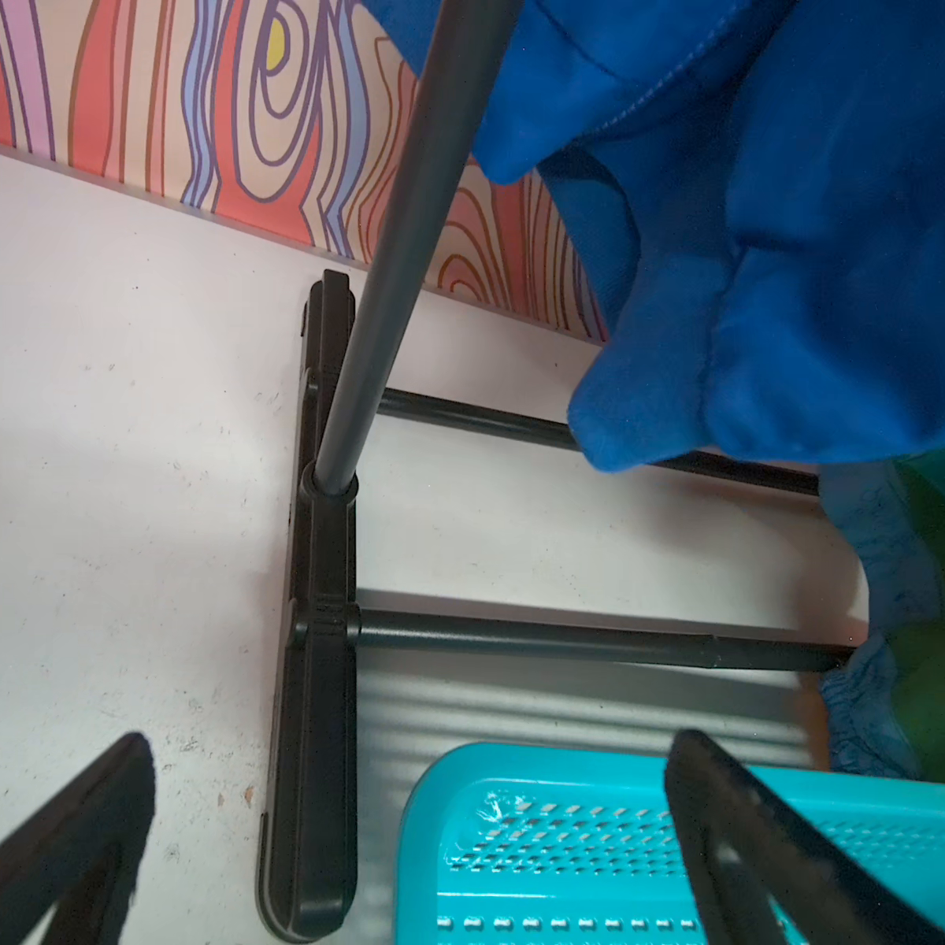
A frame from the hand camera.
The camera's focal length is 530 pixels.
Projected onto the approach axis, the distance from the fingertips to the teal basket at (591, 843) comes to 7.5 cm.
Measured against the claw, the teal basket at (591, 843) lies right.
